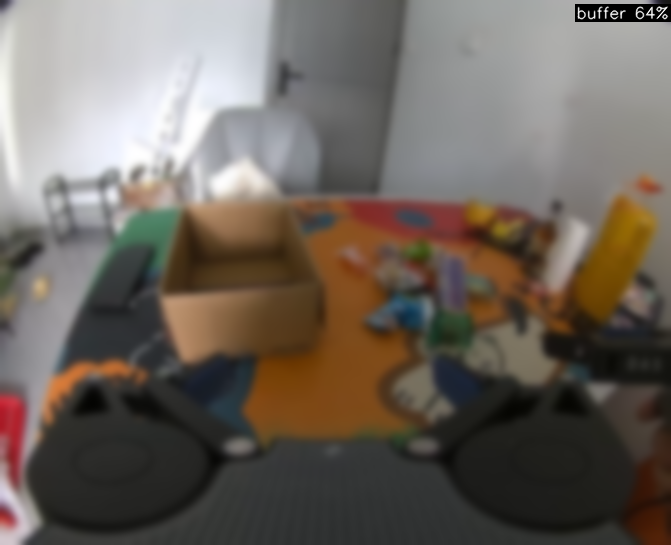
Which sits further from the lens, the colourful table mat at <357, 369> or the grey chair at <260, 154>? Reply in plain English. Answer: That's the grey chair.
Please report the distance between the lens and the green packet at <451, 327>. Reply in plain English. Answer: I'd estimate 36.5 cm.
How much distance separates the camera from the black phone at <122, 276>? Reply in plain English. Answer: It's about 39.7 cm away.
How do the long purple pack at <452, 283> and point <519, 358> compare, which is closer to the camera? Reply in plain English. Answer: Point <519, 358> is the nearer one.
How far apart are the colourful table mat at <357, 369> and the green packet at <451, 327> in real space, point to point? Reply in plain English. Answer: I get 13.1 cm.
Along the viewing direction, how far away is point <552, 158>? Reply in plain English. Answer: Estimated at 80.0 cm.
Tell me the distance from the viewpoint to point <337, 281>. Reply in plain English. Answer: Approximately 46.4 cm.
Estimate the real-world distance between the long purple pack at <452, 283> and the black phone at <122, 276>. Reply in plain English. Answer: roughly 49.2 cm
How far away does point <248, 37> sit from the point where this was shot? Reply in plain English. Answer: It's 145.5 cm away.
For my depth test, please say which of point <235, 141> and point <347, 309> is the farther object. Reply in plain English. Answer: I'd go with point <235, 141>.
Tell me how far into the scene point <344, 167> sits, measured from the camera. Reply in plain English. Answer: The camera is 215.2 cm from point <344, 167>.
